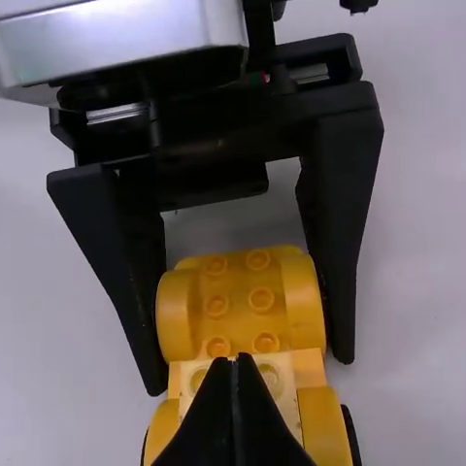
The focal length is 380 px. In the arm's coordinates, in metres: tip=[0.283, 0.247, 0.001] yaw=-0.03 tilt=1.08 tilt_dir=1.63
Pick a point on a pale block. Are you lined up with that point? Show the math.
Pale block: at (282, 374)
Going straight down, the gripper lands at: (253, 410)
Error right in the image ≈ 0.012 m
Error up in the image ≈ 0.003 m
Image right, in the arm's axes = (cos(yaw), sin(yaw)) = (cos(-0.03), sin(-0.03)) = (1.000, -0.030)
Image up, in the arm's axes = (-sin(yaw), cos(yaw)) = (0.030, 1.000)
Move = error right × image right + error up × image up = 0.012 × (1.000, -0.030) + 0.003 × (0.030, 1.000) = (0.012, 0.003) m
New position = tip + move = (0.283, 0.247) + (0.012, 0.003) = (0.295, 0.250) m
Length of the move = √(0.012² + 0.003²) = 0.012 m
Lined up (within 0.02 m)? 0.012 < 0.02, so yes
